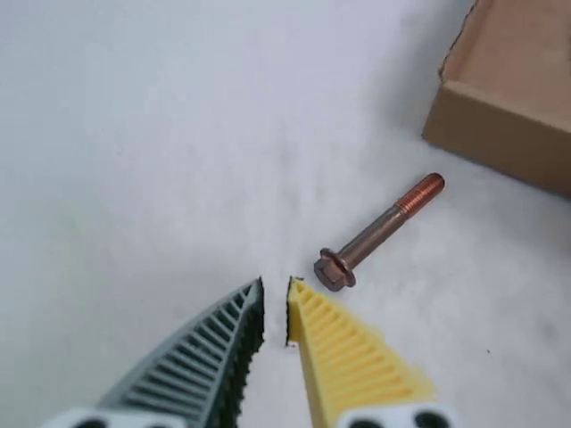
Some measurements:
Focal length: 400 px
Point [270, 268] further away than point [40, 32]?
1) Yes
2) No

2) No

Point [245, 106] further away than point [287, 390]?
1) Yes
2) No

1) Yes

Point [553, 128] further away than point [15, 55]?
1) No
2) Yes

1) No

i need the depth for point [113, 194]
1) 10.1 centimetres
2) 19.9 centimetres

2) 19.9 centimetres

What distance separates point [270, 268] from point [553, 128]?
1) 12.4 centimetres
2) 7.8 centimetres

1) 12.4 centimetres

